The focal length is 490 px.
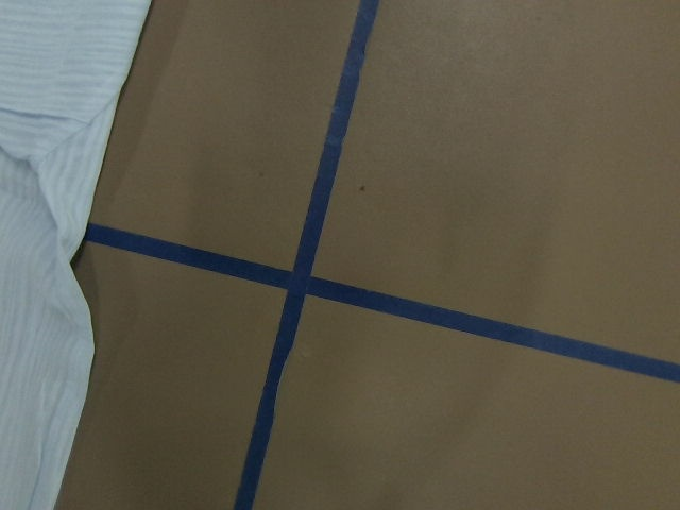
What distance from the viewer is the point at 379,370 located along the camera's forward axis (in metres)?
0.263

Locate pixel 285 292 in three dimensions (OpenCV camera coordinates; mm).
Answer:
(-30, 21, 263)

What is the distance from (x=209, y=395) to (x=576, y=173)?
0.229m

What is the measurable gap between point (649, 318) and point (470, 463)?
0.406ft

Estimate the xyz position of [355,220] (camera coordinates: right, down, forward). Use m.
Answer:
(0.008, -0.018, 0.262)

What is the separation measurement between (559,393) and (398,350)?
8.9cm

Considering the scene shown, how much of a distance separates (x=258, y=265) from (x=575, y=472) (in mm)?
203

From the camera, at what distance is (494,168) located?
0.262m

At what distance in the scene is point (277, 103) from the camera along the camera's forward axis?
0.860 ft

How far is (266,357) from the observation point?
0.862 ft

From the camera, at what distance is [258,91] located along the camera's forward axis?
0.262m

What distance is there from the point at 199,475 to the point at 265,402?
5.3cm

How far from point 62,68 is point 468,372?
0.265 metres

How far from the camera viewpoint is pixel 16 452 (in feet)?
0.857

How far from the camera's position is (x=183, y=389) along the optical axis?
26.3 centimetres

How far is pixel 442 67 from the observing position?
262 mm

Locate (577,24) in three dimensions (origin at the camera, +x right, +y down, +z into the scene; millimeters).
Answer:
(126, -122, 262)

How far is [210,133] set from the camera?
0.861ft
